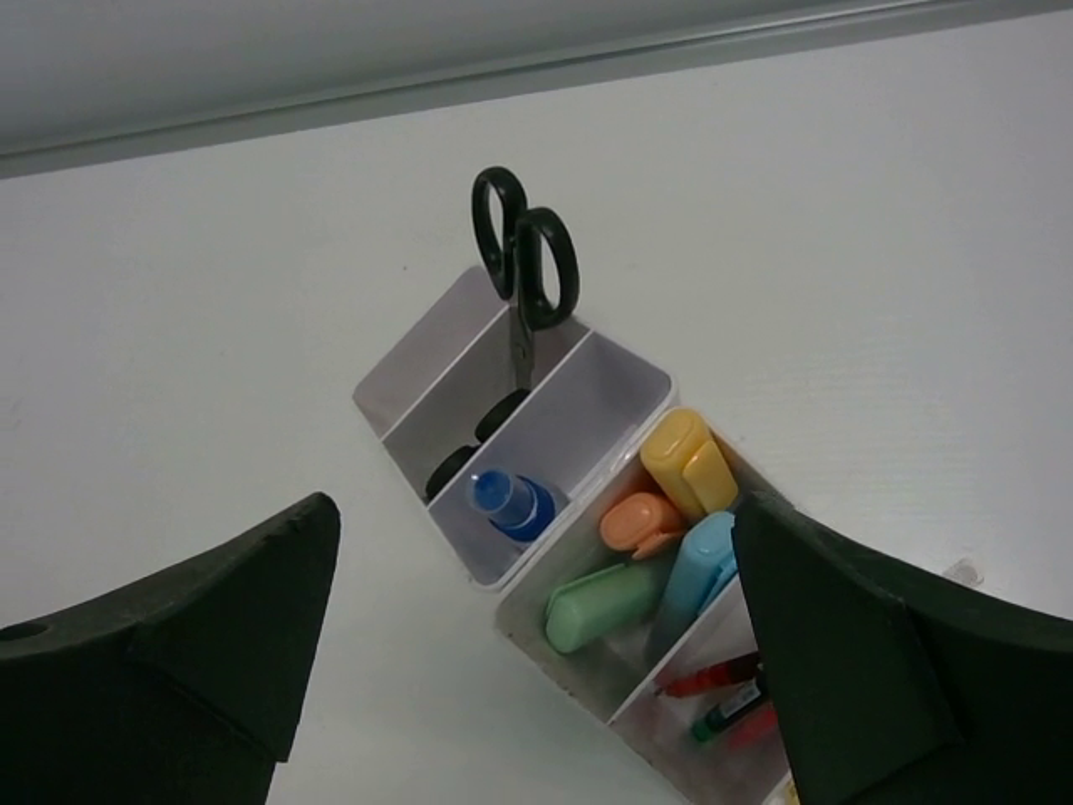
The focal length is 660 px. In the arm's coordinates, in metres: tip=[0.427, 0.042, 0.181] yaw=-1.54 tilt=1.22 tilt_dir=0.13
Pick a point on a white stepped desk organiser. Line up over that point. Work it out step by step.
White stepped desk organiser: pixel (597, 398)
Spot straight below the gripper: (620, 569)
Error right in the image ≈ -0.003 m
Error up in the image ≈ 0.063 m
Image right, in the arm's axes = (cos(yaw), sin(yaw)) = (cos(-1.54), sin(-1.54)) = (0.031, -1.000)
Image up, in the arm's axes = (-sin(yaw), cos(yaw)) = (1.000, 0.031)
Move = error right × image right + error up × image up = -0.003 × (0.031, -1.000) + 0.063 × (1.000, 0.031) = (0.063, 0.005) m
Goal = tip + move = (0.427, 0.042) + (0.063, 0.005) = (0.490, 0.047) m
Distance to move = √(0.063² + 0.005²) = 0.063 m
Lined up to begin with (within 0.02 m)? 0.063 ≥ 0.02, so no
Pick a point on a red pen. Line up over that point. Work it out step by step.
Red pen: pixel (740, 669)
Spot straight below the gripper: (620, 569)
Error right in the image ≈ 0.039 m
Error up in the image ≈ -0.036 m
Image right, in the arm's axes = (cos(yaw), sin(yaw)) = (cos(-1.54), sin(-1.54)) = (0.031, -1.000)
Image up, in the arm's axes = (-sin(yaw), cos(yaw)) = (1.000, 0.031)
Move = error right × image right + error up × image up = 0.039 × (0.031, -1.000) + (-0.036) × (1.000, 0.031) = (-0.035, -0.040) m
Goal = tip + move = (0.427, 0.042) + (-0.035, -0.040) = (0.392, 0.002) m
Distance to move = √((-0.035)² + (-0.040)²) = 0.053 m
Lined up to begin with (within 0.02 m)? 0.053 ≥ 0.02, so no
